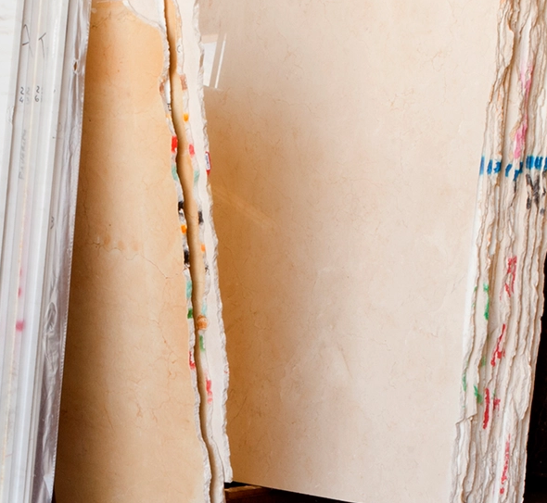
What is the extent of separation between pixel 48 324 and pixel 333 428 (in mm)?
1375

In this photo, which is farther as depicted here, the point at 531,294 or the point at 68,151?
the point at 531,294

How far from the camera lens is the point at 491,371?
13.6ft

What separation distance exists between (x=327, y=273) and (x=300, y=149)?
0.46 m

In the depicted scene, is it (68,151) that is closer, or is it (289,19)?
(68,151)

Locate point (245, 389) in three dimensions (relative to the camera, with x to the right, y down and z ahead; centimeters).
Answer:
(-10, 51, 473)

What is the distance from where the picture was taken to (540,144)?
424 cm

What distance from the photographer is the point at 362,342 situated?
4389 millimetres

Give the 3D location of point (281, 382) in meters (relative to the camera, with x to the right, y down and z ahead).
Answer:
(0.03, 0.47, 4.61)

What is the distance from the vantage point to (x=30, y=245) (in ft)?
11.1

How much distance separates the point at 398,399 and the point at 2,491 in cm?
146

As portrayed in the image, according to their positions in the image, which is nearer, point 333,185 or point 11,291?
point 11,291

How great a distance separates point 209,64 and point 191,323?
4.89 ft

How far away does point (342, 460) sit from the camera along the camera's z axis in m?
4.43

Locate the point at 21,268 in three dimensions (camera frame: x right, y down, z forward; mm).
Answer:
(-663, 44, 3349)

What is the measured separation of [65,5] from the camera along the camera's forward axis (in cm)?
340

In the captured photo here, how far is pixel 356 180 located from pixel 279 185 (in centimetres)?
35

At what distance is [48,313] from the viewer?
343 centimetres

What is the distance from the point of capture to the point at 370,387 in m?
4.35

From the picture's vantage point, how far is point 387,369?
170 inches

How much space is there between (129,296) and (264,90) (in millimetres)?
1190
